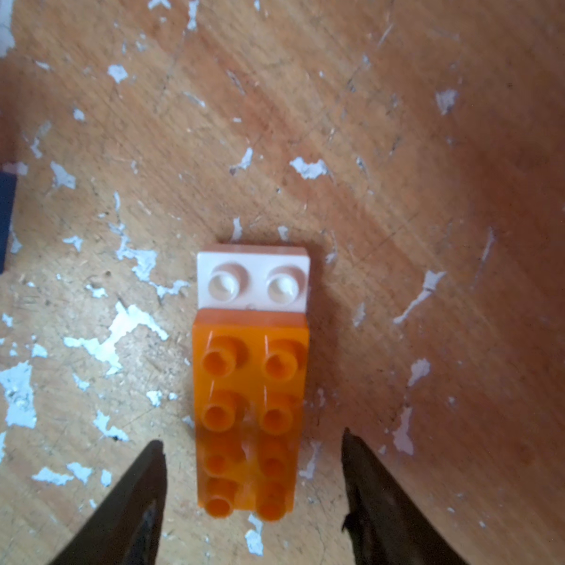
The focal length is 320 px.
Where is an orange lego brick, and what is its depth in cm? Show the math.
Location: (250, 348)
Edges: (243, 509), (251, 310)
Size in pixels = sqrt((251 - 243)^2 + (509 - 310)^2) = 199 px
True size: about 5.9 cm
Depth = focal length * true size / size in pixels = 320 * 5.9 / 199 = 9.5 cm
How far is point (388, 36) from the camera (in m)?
0.094
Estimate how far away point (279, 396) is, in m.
0.088
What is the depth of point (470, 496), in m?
0.112
